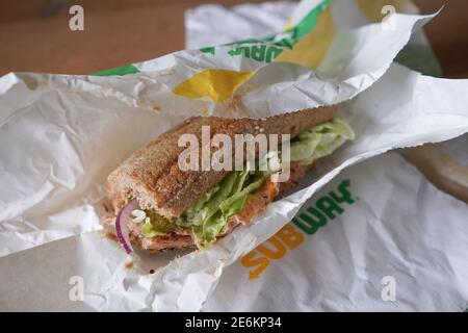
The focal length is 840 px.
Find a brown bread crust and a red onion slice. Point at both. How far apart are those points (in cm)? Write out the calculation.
Brown bread crust: pixel (188, 186), depth ≈ 44.4 cm
Red onion slice: pixel (124, 225), depth ≈ 45.1 cm
Offset in the image plane ≈ 4.1 cm
Depth offset = 45.1 − 44.4 = 0.7 cm
Distance = √(offset in the image plane² + depth offset²) = √(4.1² + 0.7²) = 4.2 cm
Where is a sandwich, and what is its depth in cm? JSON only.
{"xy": [213, 191], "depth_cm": 45.7}
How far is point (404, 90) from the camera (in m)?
0.500
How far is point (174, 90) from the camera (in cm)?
44.2
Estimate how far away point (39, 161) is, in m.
0.464
